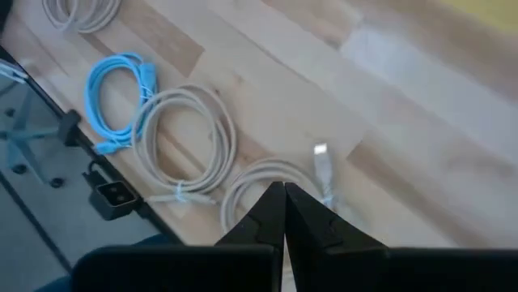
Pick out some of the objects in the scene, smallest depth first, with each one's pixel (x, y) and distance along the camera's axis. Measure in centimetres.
- beige coiled cable: [273, 169]; 32.2 cm
- blue coiled cable: [145, 73]; 35.9 cm
- beige coiled cable: [143, 135]; 36.7 cm
- beige coiled cable: [99, 13]; 41.1 cm
- black clamp: [68, 131]; 43.7 cm

